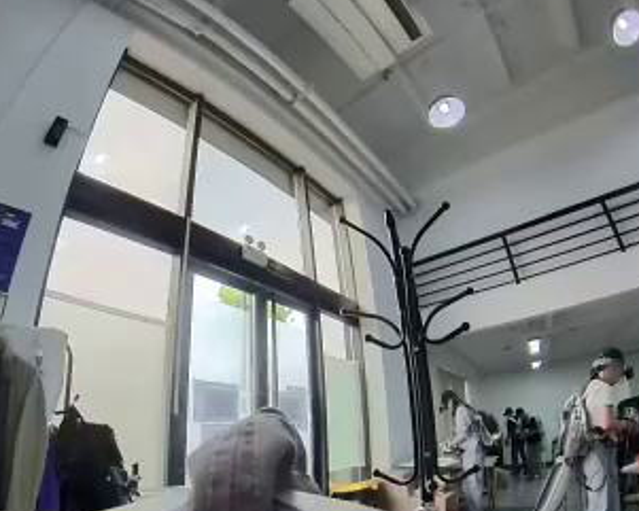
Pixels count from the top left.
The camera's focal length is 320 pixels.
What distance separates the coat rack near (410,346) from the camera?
77.4 cm
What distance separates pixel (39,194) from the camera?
129.5 cm
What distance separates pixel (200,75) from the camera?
311.4 cm
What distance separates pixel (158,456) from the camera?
151.9 cm
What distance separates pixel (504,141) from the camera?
487.9 cm
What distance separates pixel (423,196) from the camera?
560.1 cm
